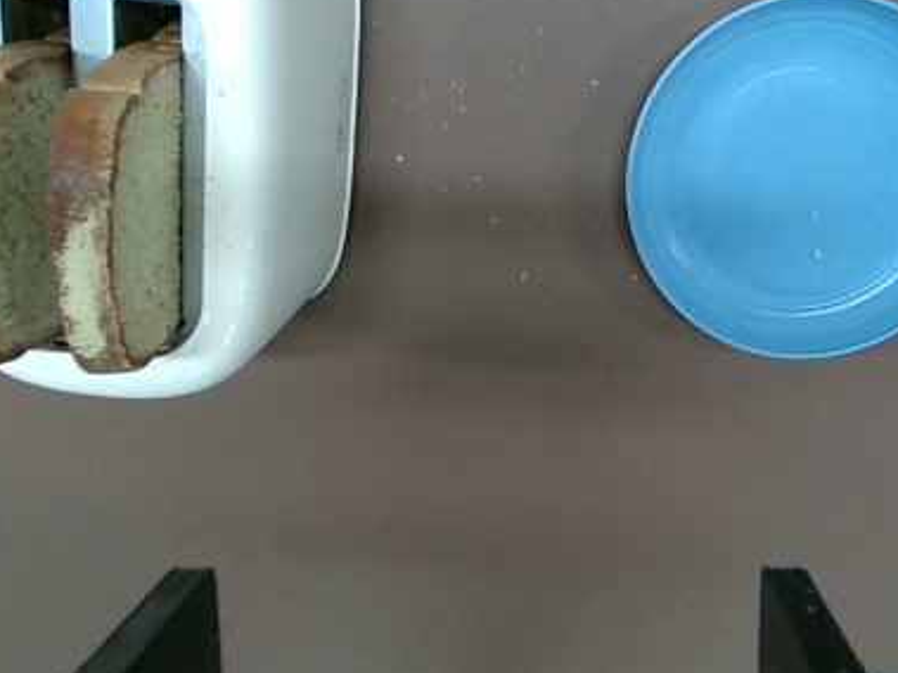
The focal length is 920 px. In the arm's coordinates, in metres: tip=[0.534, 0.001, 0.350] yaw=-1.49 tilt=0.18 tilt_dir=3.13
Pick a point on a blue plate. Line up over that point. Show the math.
Blue plate: pixel (813, 164)
Where the gripper would land: (542, 179)
Offset right in the image ≈ 0.149 m
Offset up in the image ≈ 0.007 m
Image right, in the arm's axes = (cos(yaw), sin(yaw)) = (cos(-1.49), sin(-1.49)) = (0.081, -0.997)
Image up, in the arm's axes = (-sin(yaw), cos(yaw)) = (0.997, 0.081)
Move = offset right × image right + offset up × image up = 0.149 × (0.081, -0.997) + 0.007 × (0.997, 0.081) = (0.019, -0.148) m
Goal = tip + move = (0.534, 0.001) + (0.019, -0.148) = (0.553, -0.147) m
Length of the move = √(0.019² + (-0.148)²) = 0.149 m
Lined up before the move (within 0.02 m)? 0.149 ≥ 0.02, so no
